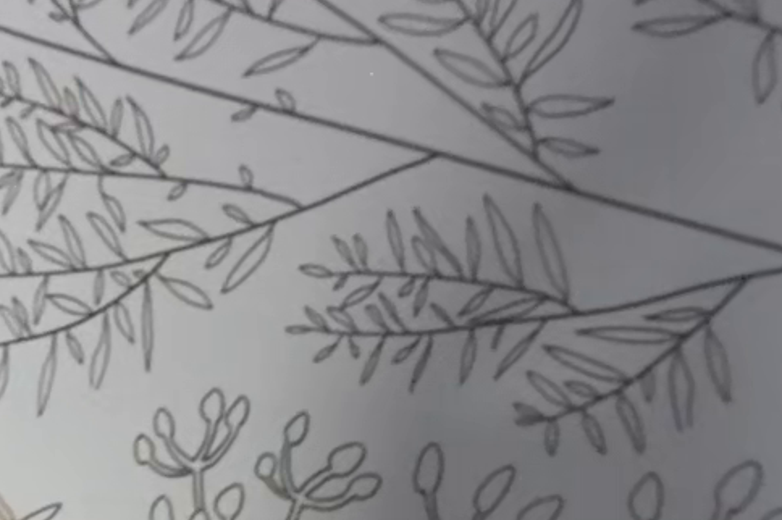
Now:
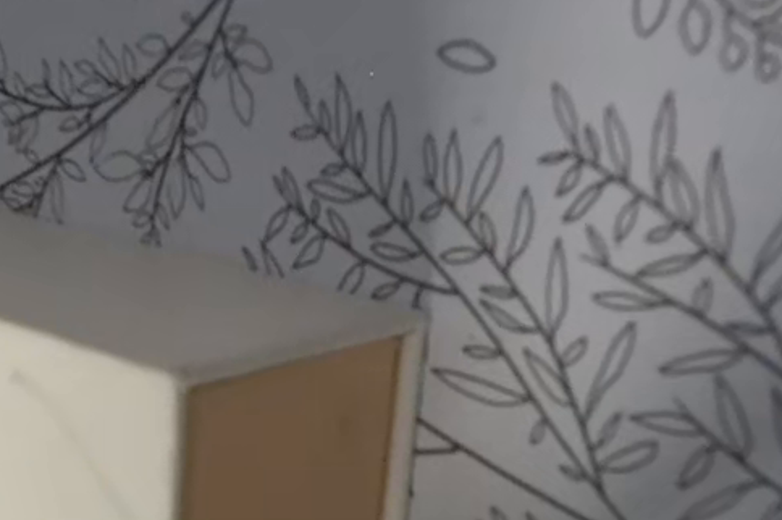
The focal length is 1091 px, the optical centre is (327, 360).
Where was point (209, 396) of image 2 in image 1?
out of view
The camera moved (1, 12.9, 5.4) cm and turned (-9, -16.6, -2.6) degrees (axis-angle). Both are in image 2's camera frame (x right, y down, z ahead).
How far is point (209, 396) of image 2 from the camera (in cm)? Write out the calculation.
Match in image 1: out of view, so can't triangulate
Depth ≈ 8.2 cm
